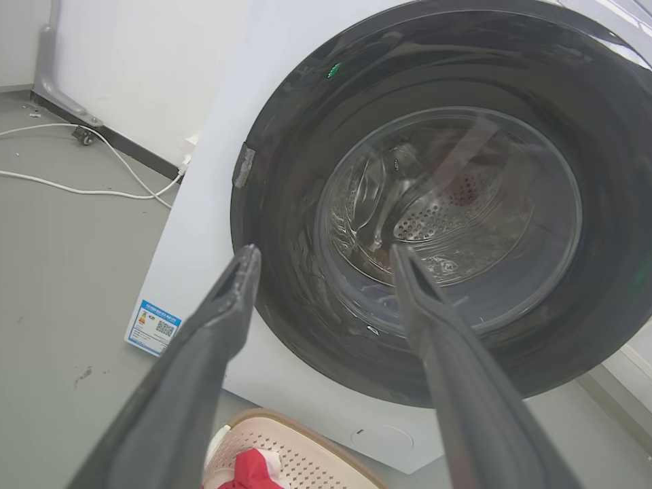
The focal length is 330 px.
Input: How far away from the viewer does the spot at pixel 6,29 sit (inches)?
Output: about 31.3 in
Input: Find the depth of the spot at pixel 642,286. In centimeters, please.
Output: about 34.9 cm
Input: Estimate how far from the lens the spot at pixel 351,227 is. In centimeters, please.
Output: about 46.7 cm
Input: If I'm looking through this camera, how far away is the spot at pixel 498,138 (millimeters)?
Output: about 349 mm
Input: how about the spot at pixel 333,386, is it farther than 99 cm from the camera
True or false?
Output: false
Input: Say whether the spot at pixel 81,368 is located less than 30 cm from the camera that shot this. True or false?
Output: false
